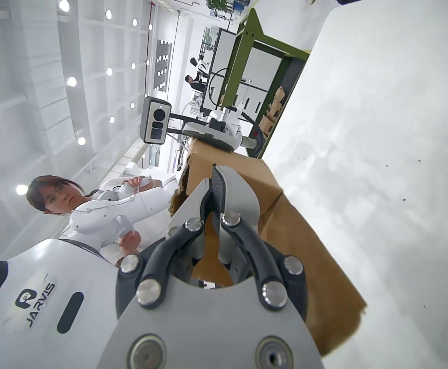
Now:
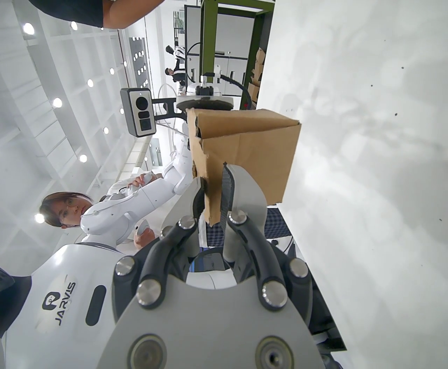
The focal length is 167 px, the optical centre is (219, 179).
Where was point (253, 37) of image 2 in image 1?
[277, 74]
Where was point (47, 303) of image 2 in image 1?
[21, 300]
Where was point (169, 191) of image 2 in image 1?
[166, 202]
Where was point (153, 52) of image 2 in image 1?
[177, 58]
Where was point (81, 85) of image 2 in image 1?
[100, 71]
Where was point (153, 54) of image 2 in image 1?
[177, 60]
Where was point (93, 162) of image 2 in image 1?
[91, 147]
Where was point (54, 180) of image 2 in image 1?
[46, 155]
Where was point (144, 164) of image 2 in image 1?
[141, 161]
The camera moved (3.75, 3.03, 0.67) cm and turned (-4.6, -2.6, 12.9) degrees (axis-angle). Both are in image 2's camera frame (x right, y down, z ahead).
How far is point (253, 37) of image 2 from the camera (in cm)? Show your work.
Same point in image 1: (277, 74)
Lens distortion: too large to triangulate
Estimated depth ≈ 83.8 cm
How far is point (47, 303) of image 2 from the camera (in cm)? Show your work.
Same point in image 1: (21, 300)
Lens distortion: too large to triangulate
Estimated depth ≈ 26.8 cm
